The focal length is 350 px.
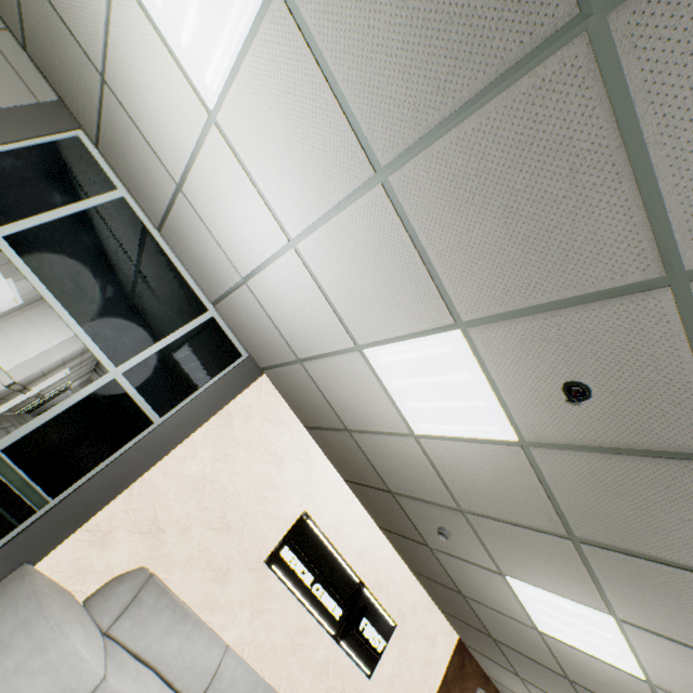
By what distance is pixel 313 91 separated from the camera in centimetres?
187

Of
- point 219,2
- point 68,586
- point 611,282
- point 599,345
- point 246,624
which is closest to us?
point 611,282

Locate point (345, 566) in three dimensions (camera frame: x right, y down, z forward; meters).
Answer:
(-0.01, 3.04, 4.78)

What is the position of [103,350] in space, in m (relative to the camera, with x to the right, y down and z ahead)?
(-2.50, 0.04, 3.57)

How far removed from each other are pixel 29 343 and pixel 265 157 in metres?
8.45

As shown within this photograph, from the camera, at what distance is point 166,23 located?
2203 millimetres

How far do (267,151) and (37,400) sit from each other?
17.9 metres

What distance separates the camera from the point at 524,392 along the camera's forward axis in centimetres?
217

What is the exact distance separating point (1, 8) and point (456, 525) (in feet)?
22.3

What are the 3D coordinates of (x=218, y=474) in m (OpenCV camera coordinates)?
(-1.48, 1.48, 4.00)

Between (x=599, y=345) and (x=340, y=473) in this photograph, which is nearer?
(x=599, y=345)

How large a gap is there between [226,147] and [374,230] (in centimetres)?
132

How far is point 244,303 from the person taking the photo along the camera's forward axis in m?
3.74

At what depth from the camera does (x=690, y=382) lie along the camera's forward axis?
1.58 metres

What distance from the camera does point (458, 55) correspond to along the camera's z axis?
4.61 feet

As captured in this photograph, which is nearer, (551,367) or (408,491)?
(551,367)

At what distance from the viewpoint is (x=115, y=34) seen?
2541 mm

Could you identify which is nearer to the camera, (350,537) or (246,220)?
(246,220)

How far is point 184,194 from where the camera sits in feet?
10.6

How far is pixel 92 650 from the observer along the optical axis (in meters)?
2.58

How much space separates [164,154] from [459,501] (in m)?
4.22

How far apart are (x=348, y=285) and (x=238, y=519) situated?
317 cm

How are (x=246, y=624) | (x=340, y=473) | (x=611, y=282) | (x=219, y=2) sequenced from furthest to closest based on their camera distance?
(x=340, y=473)
(x=246, y=624)
(x=219, y=2)
(x=611, y=282)
